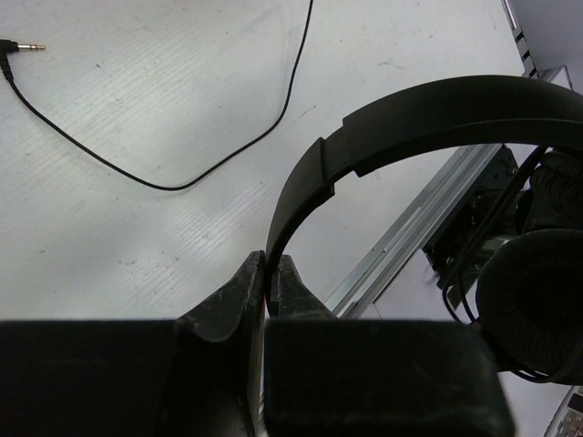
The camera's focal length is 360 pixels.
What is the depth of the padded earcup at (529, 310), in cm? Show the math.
Physical size ≈ 6.4 cm
Endpoints: (529, 233), (529, 368)
Size in pixels = 368 - 233 = 135 px
Distance from the camera = focal length · physical size / size in pixels = 360 · 6.4 / 135 = 17.1 cm
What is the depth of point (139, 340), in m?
0.034
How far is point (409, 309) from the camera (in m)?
0.414
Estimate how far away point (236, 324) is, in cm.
7.6
